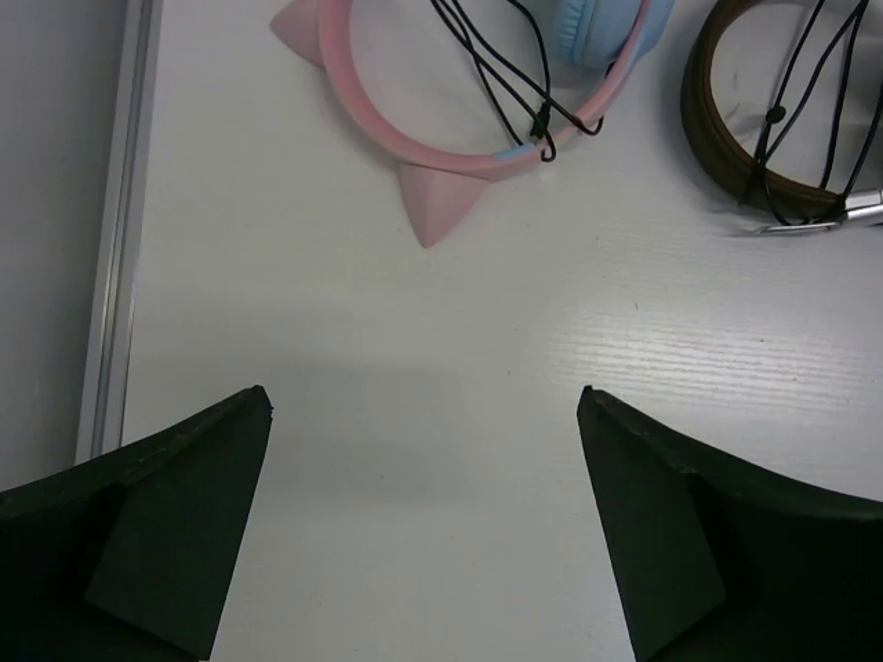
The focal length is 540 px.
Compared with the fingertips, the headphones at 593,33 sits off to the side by 0.082 metres right.
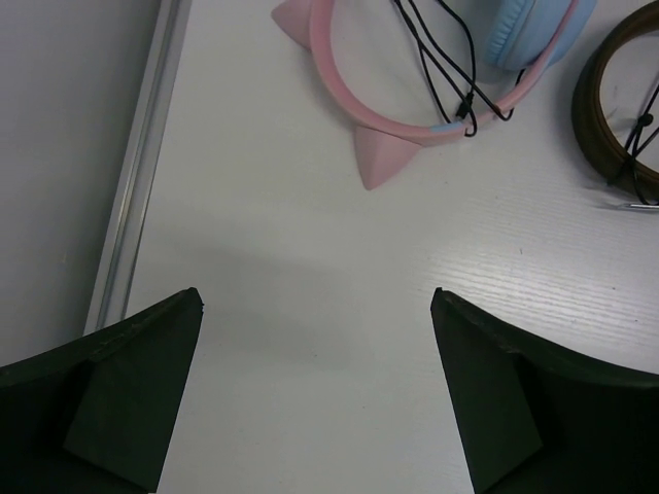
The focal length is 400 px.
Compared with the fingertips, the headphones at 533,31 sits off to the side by 0.138 metres right.
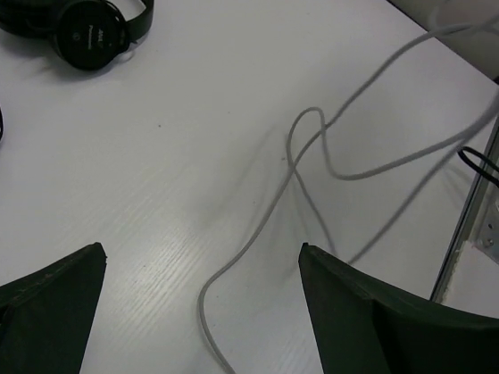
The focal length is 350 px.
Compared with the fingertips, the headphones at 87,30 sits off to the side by 0.118 metres left.
